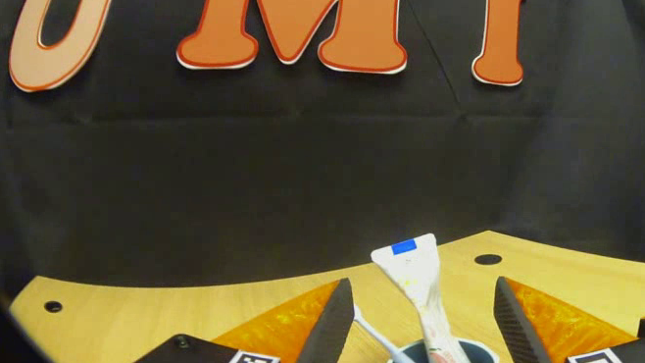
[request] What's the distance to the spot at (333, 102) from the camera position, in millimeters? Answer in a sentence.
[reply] The camera sees the spot at (333, 102) at a depth of 490 millimeters.
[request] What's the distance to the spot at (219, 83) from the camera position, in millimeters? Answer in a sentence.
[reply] The camera sees the spot at (219, 83) at a depth of 433 millimeters.
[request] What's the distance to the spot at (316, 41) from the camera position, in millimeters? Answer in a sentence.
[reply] The camera sees the spot at (316, 41) at a depth of 453 millimeters.
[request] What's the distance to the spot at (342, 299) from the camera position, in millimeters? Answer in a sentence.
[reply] The camera sees the spot at (342, 299) at a depth of 140 millimeters.
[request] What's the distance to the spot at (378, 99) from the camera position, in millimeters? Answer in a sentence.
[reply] The camera sees the spot at (378, 99) at a depth of 510 millimeters.
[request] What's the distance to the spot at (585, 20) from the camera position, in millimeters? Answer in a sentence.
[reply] The camera sees the spot at (585, 20) at a depth of 506 millimeters.
